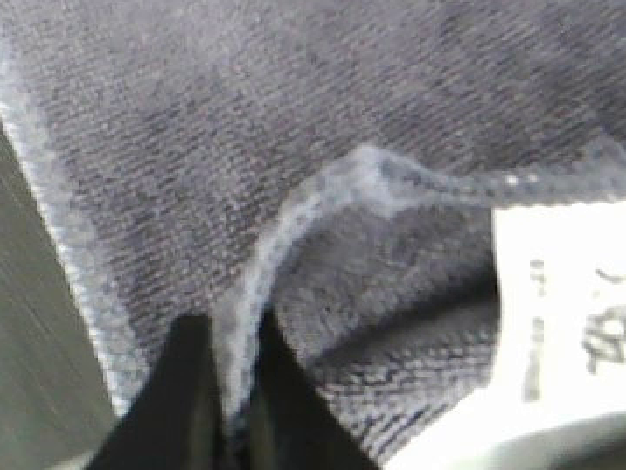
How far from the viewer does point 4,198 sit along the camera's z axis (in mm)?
268

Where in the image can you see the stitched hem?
(65,226)

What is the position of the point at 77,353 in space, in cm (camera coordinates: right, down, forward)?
(-8.0, 4.1, 29.4)

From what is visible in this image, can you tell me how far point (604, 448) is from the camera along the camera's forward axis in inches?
16.62

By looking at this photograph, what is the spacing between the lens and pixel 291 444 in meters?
0.086

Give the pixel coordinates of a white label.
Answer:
(616,304)

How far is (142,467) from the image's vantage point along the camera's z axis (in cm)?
8.1

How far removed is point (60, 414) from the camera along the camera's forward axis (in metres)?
0.304

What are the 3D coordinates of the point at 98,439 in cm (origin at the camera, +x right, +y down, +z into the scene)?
(-7.6, 7.3, 31.0)

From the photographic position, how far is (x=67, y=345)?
11.52 inches

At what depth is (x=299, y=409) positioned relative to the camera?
93 millimetres

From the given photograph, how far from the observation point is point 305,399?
95 millimetres
